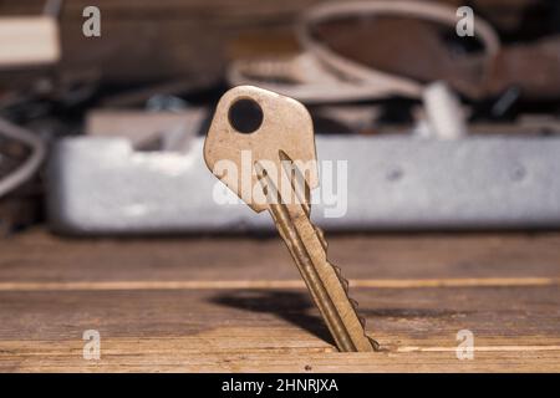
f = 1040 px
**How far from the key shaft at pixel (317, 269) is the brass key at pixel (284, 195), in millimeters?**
15 mm

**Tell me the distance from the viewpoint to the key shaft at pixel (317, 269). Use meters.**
0.193 m

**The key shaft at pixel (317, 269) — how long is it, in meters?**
0.039 m

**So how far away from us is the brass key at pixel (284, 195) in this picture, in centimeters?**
19.4 cm

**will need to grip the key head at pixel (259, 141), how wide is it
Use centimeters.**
2.3 cm

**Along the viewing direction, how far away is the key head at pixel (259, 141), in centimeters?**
19.3 cm

